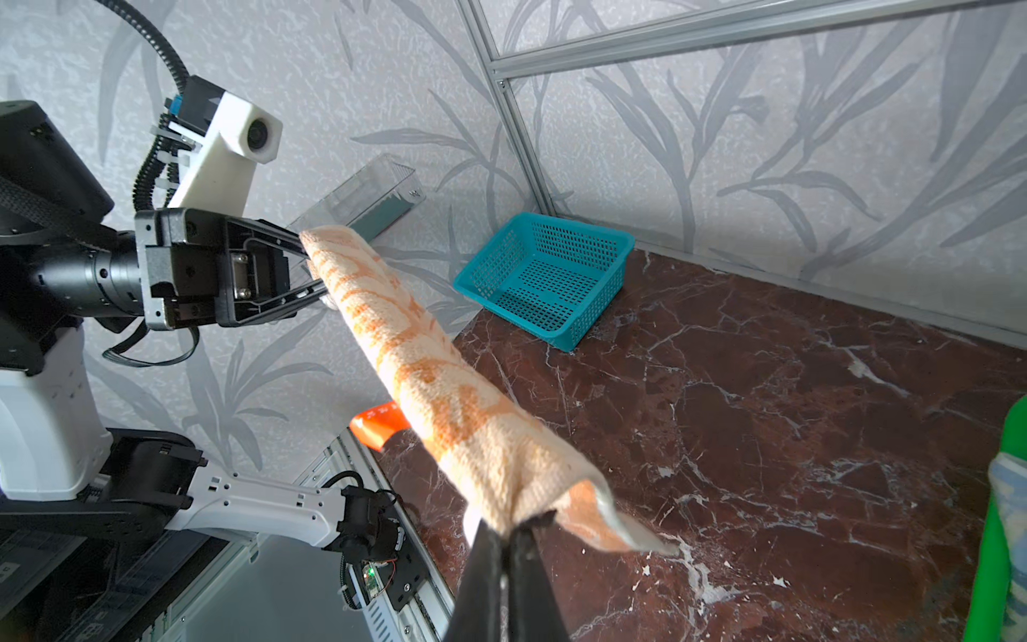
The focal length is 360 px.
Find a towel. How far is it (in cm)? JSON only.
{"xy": [519, 473], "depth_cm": 9.2}
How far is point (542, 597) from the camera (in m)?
0.065
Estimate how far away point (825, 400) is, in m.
0.494
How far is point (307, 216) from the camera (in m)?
0.674
